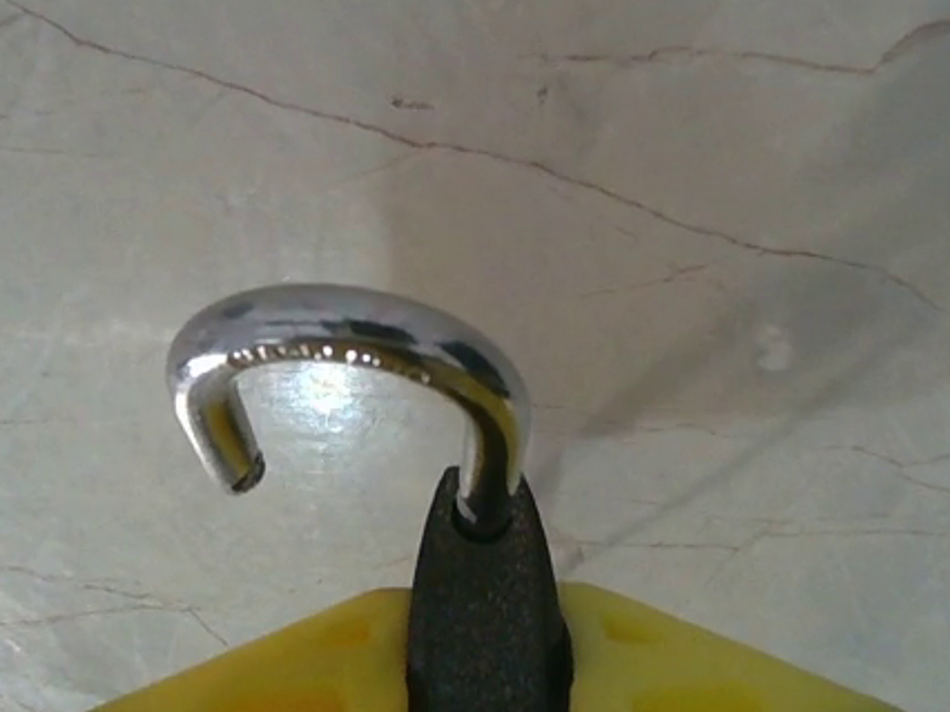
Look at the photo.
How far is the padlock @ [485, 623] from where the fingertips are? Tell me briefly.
1.6 cm.
